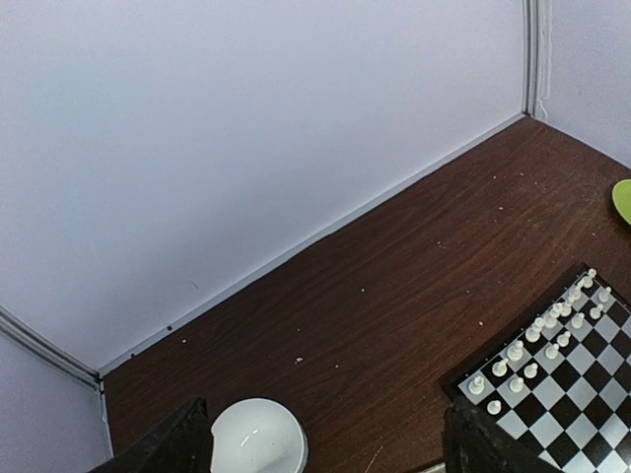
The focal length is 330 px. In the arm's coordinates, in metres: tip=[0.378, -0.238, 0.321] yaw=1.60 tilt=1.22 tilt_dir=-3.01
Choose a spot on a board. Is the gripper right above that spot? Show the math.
Board: pixel (570, 413)
Where the gripper would land: below the image
Error right in the image: about 0.207 m
Error up in the image: about 0.033 m
Image right, in the arm's axes = (cos(yaw), sin(yaw)) = (cos(1.60), sin(1.60)) = (-0.029, 1.000)
Image up, in the arm's axes = (-sin(yaw), cos(yaw)) = (-1.000, -0.029)
Move = error right * image right + error up * image up = 0.207 * (-0.029, 1.000) + 0.033 * (-1.000, -0.029) = (-0.039, 0.206) m
Goal = tip + move = (0.378, -0.238) + (-0.039, 0.206) = (0.339, -0.032) m
Distance to move = sqrt((-0.039)^2 + 0.206^2) = 0.210 m
Lined up (within 0.02 m)? 0.210 >= 0.02, so no
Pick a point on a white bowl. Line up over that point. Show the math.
White bowl: pixel (259, 436)
Where the gripper would land: below the image
Error right in the image: about -0.159 m
Error up in the image: about 0.056 m
Image right, in the arm's axes = (cos(yaw), sin(yaw)) = (cos(1.60), sin(1.60)) = (-0.029, 1.000)
Image up, in the arm's axes = (-sin(yaw), cos(yaw)) = (-1.000, -0.029)
Move = error right * image right + error up * image up = -0.159 * (-0.029, 1.000) + 0.056 * (-1.000, -0.029) = (-0.051, -0.161) m
Goal = tip + move = (0.378, -0.238) + (-0.051, -0.161) = (0.327, -0.399) m
Distance to move = sqrt((-0.051)^2 + (-0.161)^2) = 0.169 m
Already lined up (within 0.02 m)? 0.169 >= 0.02, so no
